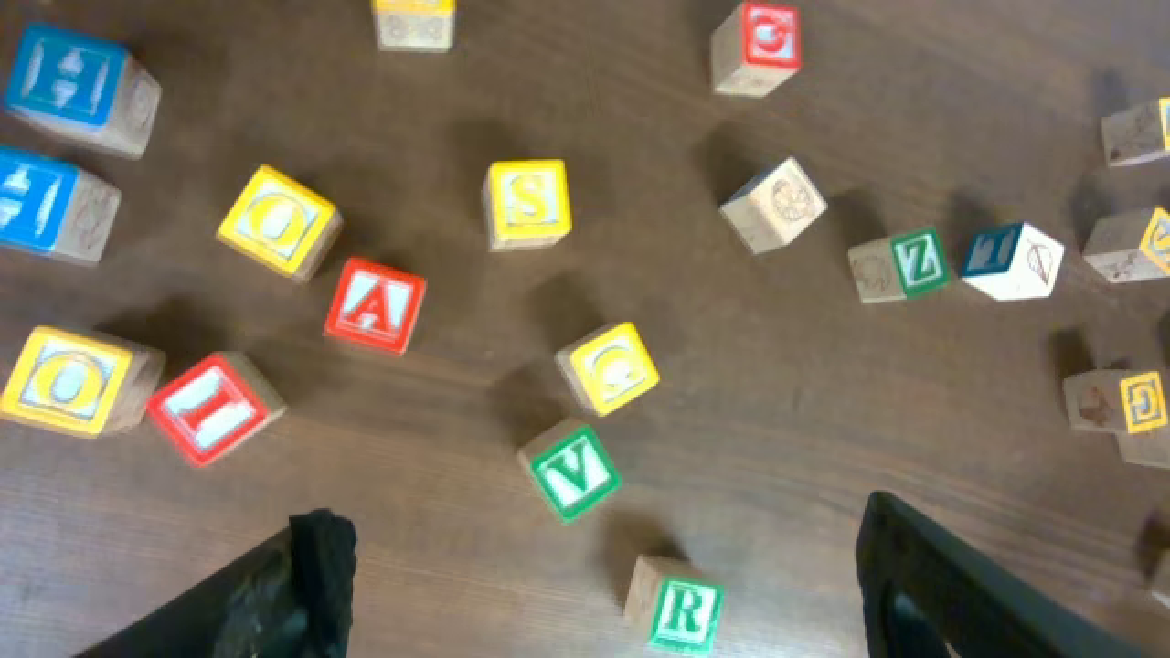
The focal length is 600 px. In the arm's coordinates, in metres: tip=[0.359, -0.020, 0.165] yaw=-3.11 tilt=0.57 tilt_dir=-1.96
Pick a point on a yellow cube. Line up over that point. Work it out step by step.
Yellow cube: at (83, 381)
Where the gripper would land: (482, 429)
Offset right in the picture ≈ -0.139 m
Offset up in the picture ≈ 0.021 m
Picture right, in the arm's axes = (cos(yaw), sin(yaw)) = (cos(-3.11), sin(-3.11)) = (-1.000, -0.032)
Picture up, in the arm's axes = (-sin(yaw), cos(yaw)) = (0.032, -1.000)
Move = offset right × picture right + offset up × picture up = -0.139 × (-1.000, -0.032) + 0.021 × (0.032, -1.000) = (0.140, -0.017) m
New position = tip + move = (0.359, -0.020) + (0.140, -0.017) = (0.499, -0.037) m
Distance to move = √(0.140² + (-0.017)²) = 0.141 m
Lined up already (within 0.02 m)? 0.141 ≥ 0.02, so no
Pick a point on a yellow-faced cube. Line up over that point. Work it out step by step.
Yellow-faced cube: at (525, 185)
Where the gripper would land: (482, 429)
Offset right in the picture ≈ 0.012 m
Offset up in the picture ≈ 0.103 m
Picture right, in the arm's axes = (cos(yaw), sin(yaw)) = (cos(-3.11), sin(-3.11)) = (-1.000, -0.032)
Picture up, in the arm's axes = (-sin(yaw), cos(yaw)) = (0.032, -1.000)
Move = offset right × picture right + offset up × picture up = 0.012 × (-1.000, -0.032) + 0.103 × (0.032, -1.000) = (-0.009, -0.103) m
New position = tip + move = (0.359, -0.020) + (-0.009, -0.103) = (0.350, -0.123) m
Distance to move = √((-0.009)² + (-0.103)²) = 0.103 m
Lined up already (within 0.02 m)? 0.103 ≥ 0.02, so no
